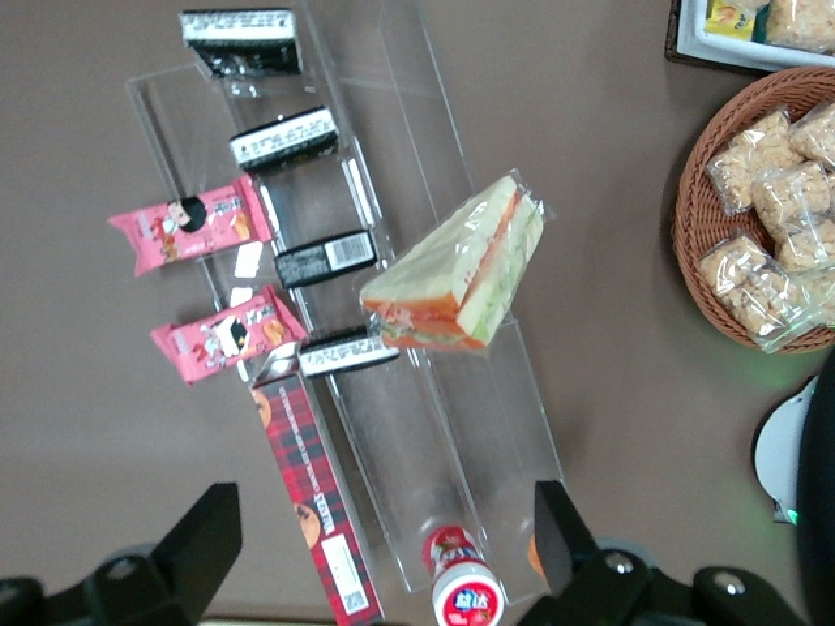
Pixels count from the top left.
Q: Robot, how far up or down in your own frame do you need to shift to line up with the pink packet at (222, 218) (m)?
A: About 0.099 metres up.
Q: need the TCP aimed at the sandwich at (445, 296), camera frame up or down?
A: Should be up.
Q: Compute the lateral displacement of the pink packet at (222, 218) from the center of the fingertips. I need it in m.
A: 0.163 metres to the left or so.
Q: left or right of the gripper, the sandwich at (445, 296)?
A: From what I can see, right.
